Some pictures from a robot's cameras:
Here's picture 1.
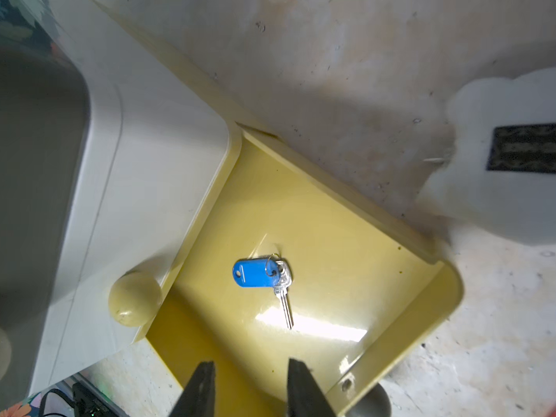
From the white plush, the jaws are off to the left as seen in the photo.
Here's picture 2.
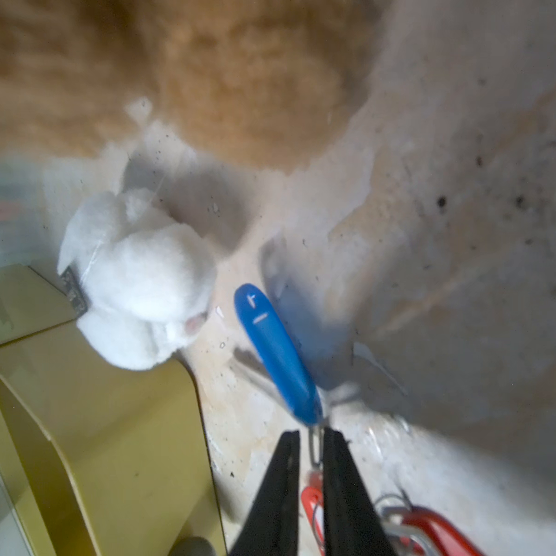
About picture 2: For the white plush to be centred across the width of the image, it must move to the right.
